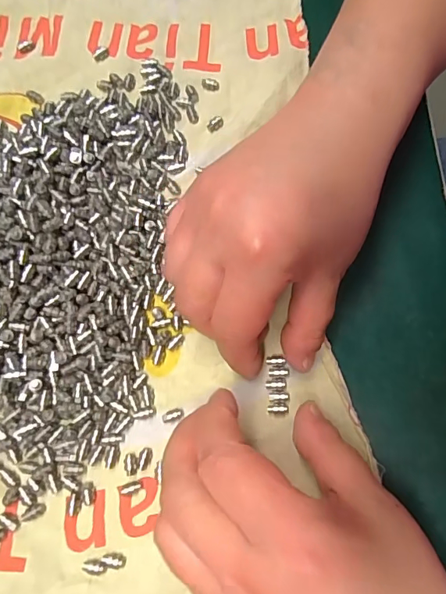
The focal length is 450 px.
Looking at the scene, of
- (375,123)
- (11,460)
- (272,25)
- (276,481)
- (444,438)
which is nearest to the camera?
(276,481)

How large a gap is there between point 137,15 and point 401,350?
0.27 metres

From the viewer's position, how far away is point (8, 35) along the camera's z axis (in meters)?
0.30

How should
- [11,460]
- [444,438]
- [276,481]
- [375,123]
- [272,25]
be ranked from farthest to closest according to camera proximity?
[272,25]
[11,460]
[444,438]
[375,123]
[276,481]

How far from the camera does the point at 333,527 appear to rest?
0.494ft

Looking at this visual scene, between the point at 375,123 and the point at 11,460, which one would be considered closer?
the point at 375,123

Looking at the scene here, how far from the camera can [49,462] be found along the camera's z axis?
23.3 centimetres

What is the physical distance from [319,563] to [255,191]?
130 millimetres

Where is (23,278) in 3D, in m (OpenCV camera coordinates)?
(-0.097, -0.011, 0.240)

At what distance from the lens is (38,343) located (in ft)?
0.79

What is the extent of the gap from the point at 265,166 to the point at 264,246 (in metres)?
0.04

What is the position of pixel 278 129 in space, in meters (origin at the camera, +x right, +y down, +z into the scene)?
(0.026, -0.074, 0.191)

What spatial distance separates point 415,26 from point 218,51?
5.03 inches

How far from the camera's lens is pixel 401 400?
221 millimetres

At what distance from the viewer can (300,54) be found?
26.8cm

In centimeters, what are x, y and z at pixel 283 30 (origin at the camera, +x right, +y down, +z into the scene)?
(4.1, -16.9, 27.3)

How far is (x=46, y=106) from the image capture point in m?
0.28

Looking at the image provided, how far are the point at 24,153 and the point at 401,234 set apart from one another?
0.21 metres

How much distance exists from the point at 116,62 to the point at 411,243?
0.697 ft

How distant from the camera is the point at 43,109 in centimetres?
28.2

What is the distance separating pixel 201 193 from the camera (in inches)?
7.48

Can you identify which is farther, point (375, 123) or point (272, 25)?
point (272, 25)

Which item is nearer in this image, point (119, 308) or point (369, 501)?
point (369, 501)
